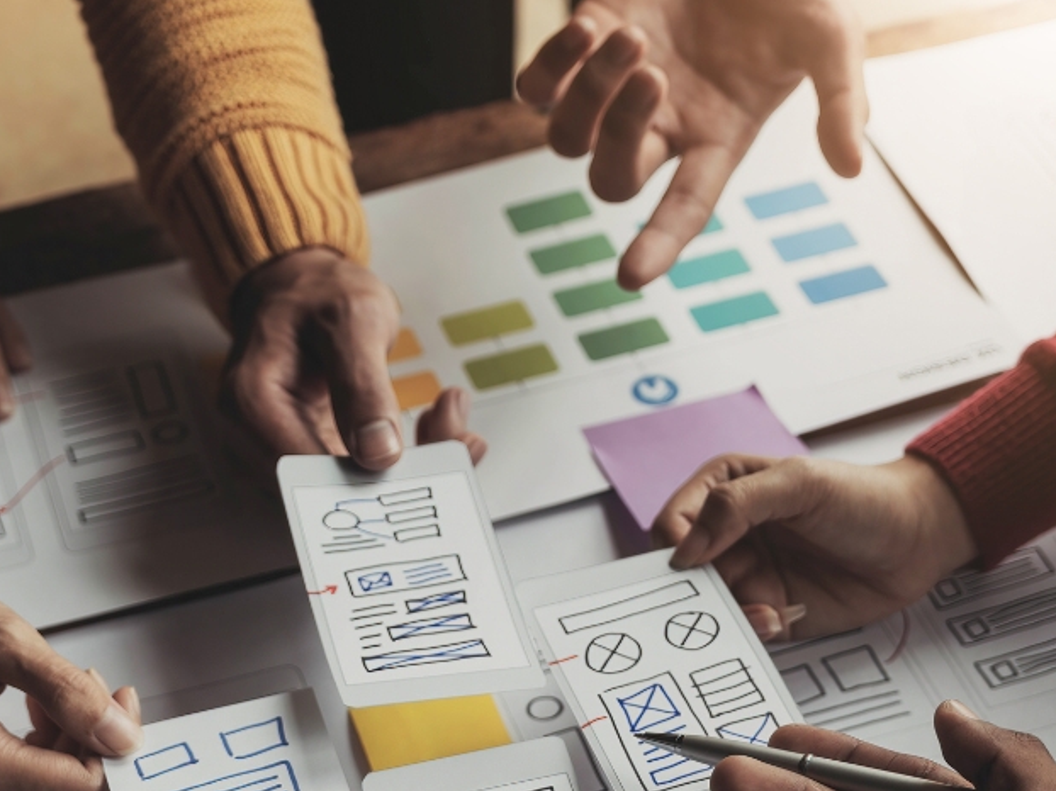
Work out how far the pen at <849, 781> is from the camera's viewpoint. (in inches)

About 26.4 inches.

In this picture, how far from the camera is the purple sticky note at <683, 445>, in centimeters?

About 83.1 centimeters.

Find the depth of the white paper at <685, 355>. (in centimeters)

About 86.7 centimeters.

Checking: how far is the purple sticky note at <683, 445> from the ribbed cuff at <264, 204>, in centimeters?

About 21.3 centimeters.

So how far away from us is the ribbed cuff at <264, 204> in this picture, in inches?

About 32.6 inches.

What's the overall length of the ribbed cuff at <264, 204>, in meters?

About 0.086 meters.

